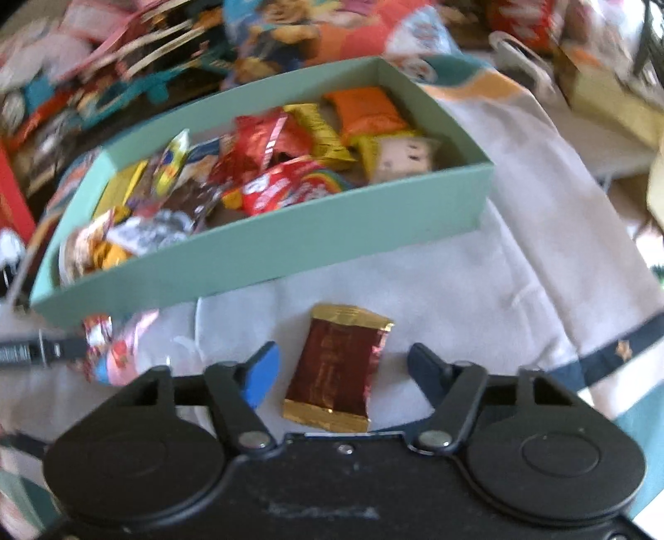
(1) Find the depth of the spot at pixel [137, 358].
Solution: about 18.1 cm
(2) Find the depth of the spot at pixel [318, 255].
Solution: about 19.9 cm
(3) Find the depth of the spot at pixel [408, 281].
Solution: about 19.3 cm
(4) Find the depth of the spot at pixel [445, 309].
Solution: about 17.9 cm
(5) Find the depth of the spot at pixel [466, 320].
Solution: about 17.2 cm
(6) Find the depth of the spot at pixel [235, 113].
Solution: about 32.0 cm
